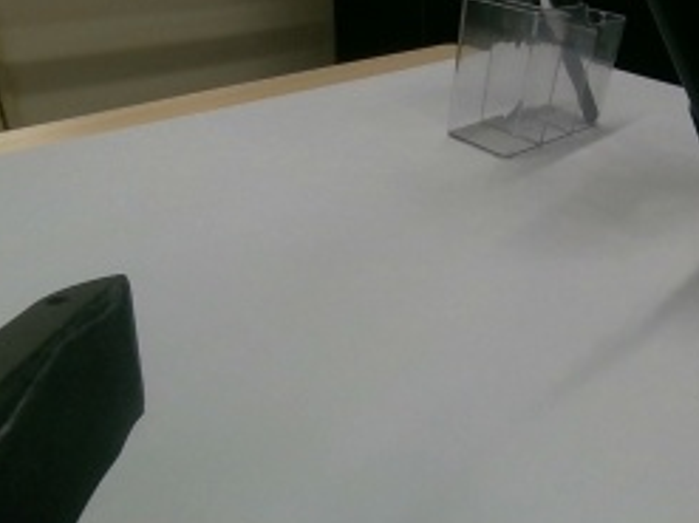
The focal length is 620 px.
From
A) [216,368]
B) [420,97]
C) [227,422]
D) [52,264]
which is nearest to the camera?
[227,422]

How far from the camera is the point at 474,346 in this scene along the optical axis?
0.867 ft

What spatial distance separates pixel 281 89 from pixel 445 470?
1.532 feet

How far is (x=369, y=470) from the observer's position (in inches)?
8.21

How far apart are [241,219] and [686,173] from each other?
30.9cm

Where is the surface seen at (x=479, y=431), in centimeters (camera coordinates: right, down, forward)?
(4.8, 6.2, 22.4)

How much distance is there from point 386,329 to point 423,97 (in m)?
0.317

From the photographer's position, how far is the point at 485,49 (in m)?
0.413

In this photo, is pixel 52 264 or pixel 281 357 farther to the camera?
pixel 52 264

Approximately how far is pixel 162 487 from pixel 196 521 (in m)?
0.018

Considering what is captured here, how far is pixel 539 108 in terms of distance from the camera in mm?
429

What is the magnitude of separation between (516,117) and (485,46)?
0.171ft

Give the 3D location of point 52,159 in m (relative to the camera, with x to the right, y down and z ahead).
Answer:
(-0.191, -0.066, 0.400)

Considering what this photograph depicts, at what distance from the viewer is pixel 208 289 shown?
29.0 cm

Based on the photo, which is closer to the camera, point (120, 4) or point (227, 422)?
point (227, 422)

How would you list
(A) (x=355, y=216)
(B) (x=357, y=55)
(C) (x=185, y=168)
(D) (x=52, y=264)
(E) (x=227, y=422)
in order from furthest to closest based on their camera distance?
(B) (x=357, y=55)
(C) (x=185, y=168)
(A) (x=355, y=216)
(D) (x=52, y=264)
(E) (x=227, y=422)

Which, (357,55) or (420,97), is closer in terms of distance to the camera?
(420,97)

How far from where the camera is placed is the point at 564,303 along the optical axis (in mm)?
291

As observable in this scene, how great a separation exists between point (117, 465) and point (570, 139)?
0.395m

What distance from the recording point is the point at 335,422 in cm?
22.5

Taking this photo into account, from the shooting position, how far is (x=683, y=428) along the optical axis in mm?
229

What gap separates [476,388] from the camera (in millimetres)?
243

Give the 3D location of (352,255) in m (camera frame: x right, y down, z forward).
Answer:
(0.002, -0.003, 0.320)
